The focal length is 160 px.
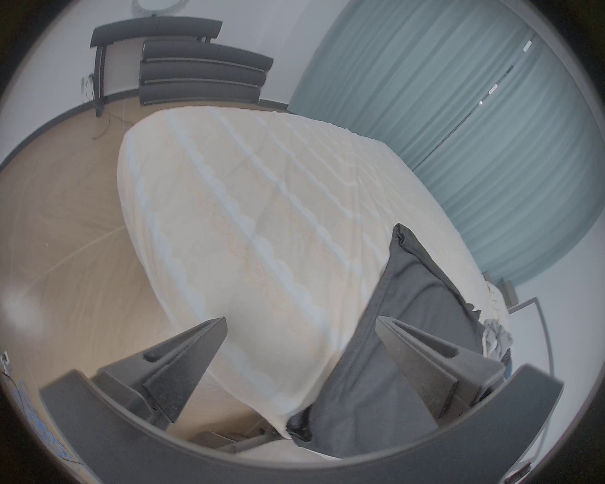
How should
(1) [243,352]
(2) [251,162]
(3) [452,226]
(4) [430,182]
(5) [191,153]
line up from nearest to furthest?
(1) [243,352] < (5) [191,153] < (2) [251,162] < (3) [452,226] < (4) [430,182]

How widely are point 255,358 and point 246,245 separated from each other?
3.87 inches

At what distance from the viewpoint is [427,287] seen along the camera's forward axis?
10.57 inches

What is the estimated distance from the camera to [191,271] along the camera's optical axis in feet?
0.40

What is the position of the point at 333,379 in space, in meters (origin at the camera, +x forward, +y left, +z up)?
(0.122, -0.029, -0.127)

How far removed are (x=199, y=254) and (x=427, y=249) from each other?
48.8cm

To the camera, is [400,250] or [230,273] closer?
[230,273]

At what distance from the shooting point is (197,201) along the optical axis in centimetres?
14.5

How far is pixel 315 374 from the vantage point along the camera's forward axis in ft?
0.39

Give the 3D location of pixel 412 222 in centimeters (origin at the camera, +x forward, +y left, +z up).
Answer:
(39.8, -30.3, 5.5)

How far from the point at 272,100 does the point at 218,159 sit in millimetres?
2091

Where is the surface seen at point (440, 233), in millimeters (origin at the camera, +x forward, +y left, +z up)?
(536, -553, 35)

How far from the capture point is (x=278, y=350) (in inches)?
4.67

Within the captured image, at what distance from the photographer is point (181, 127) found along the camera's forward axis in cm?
17.5

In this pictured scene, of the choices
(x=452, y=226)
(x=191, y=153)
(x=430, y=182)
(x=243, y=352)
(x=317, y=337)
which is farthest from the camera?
(x=430, y=182)

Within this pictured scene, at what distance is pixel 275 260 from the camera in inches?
6.07

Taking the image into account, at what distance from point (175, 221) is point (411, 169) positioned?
1729 mm

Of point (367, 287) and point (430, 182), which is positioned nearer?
point (367, 287)

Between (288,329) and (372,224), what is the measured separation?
8.98 inches

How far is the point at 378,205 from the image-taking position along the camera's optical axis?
1.091 ft

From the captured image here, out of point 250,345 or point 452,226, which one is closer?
point 250,345

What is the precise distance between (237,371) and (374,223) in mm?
291

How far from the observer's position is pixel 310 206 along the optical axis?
0.717 feet
